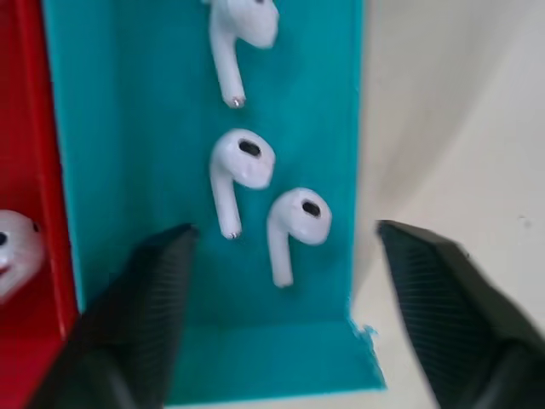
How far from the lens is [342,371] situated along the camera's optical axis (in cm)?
10.1

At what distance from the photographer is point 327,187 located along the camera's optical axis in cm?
11.5

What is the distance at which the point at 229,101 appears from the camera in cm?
10.1

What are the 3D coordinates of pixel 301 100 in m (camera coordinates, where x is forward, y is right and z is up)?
(0.109, 0.011, 0.033)

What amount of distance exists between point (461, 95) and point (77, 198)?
0.417ft

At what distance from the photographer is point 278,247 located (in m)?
0.110

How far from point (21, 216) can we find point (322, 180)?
9.4cm

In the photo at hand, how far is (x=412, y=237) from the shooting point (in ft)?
0.276

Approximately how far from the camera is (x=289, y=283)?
0.116 metres

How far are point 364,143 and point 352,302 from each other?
6.0cm

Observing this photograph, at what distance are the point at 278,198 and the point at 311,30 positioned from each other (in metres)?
0.053

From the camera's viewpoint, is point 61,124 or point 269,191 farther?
point 269,191

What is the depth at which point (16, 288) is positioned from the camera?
9.9 cm

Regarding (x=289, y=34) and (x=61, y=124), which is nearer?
(x=61, y=124)

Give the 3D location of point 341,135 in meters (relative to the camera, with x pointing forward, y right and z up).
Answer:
(0.113, 0.024, 0.023)

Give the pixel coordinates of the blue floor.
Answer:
(119, 128)

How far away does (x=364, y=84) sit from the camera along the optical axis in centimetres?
11.2
